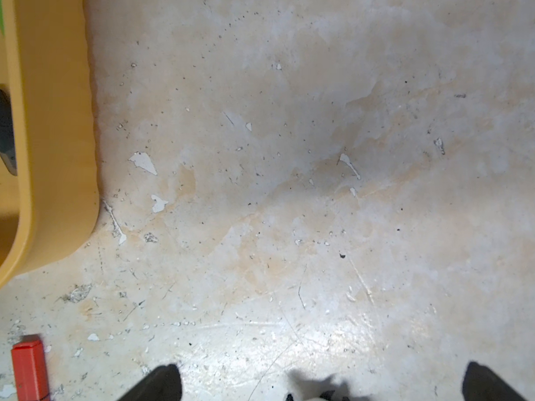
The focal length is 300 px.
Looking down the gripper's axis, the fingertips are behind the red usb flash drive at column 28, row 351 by 8.3 cm.
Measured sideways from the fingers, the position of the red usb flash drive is 20.0 cm to the left.
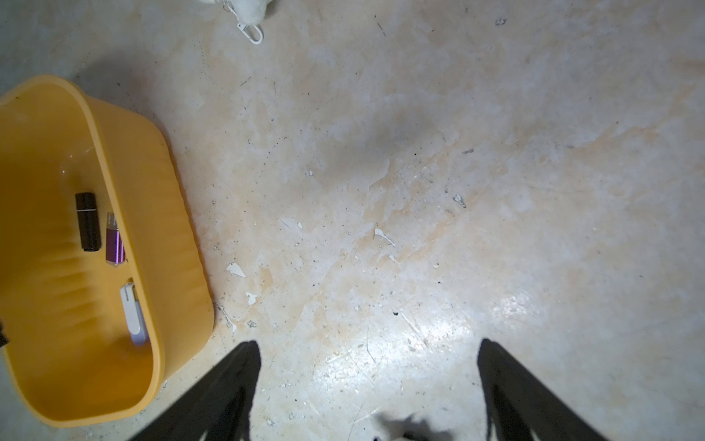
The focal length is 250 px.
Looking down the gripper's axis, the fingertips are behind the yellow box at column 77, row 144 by 19.3 cm.
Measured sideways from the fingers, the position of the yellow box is 29.1 cm to the left.
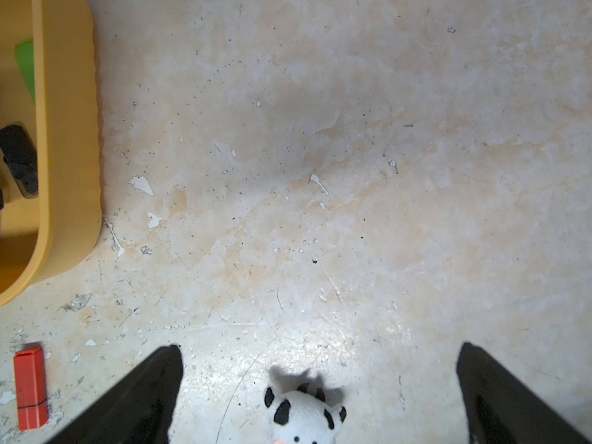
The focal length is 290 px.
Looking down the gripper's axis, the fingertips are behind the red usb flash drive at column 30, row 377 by 7.9 cm.
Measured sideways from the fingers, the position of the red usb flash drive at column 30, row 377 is 21.6 cm to the left.
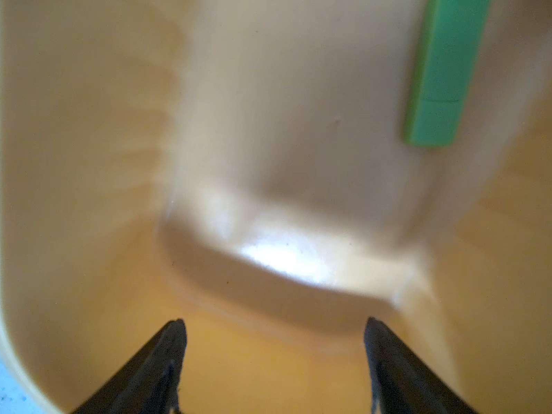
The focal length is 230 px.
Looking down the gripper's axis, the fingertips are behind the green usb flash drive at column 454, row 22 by 4.8 cm.
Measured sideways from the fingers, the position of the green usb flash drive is 7.3 cm to the right.
